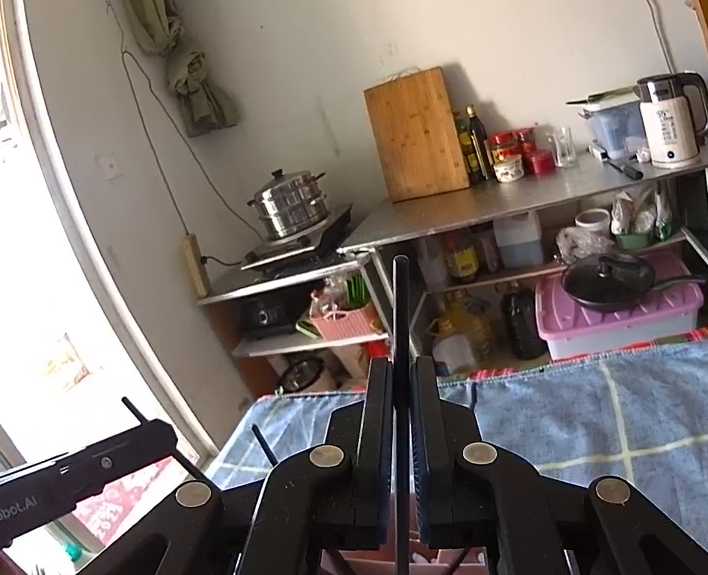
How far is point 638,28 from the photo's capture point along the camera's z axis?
1.01 m

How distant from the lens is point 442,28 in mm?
1275

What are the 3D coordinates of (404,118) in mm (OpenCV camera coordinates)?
(172, -598, 1428)

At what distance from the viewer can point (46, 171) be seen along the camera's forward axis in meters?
1.12

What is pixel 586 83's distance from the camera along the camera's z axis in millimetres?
1177

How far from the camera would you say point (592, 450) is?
1.171ft

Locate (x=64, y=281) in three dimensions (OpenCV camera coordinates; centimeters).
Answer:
(-112.8, -0.4, 138.3)

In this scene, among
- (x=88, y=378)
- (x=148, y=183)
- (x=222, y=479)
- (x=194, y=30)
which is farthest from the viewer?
(x=88, y=378)

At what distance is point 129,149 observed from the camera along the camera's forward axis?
4.411ft

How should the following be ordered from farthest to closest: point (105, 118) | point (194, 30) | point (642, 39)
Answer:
1. point (194, 30)
2. point (105, 118)
3. point (642, 39)

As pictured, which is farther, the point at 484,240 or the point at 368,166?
the point at 368,166

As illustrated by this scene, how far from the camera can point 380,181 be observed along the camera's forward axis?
162.2 centimetres

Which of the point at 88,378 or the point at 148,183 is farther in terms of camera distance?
the point at 88,378

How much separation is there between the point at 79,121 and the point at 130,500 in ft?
5.18

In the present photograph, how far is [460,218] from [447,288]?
1.419 ft

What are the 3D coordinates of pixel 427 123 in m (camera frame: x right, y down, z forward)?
(0.249, -0.570, 1.396)

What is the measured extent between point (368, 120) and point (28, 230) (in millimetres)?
1509

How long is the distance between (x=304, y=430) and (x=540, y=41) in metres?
1.38

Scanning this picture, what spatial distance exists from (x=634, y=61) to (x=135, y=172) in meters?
1.80

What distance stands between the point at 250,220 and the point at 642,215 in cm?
156.5

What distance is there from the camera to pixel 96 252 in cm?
124.0

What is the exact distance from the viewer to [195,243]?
153.0 centimetres

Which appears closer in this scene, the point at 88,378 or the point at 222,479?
the point at 222,479
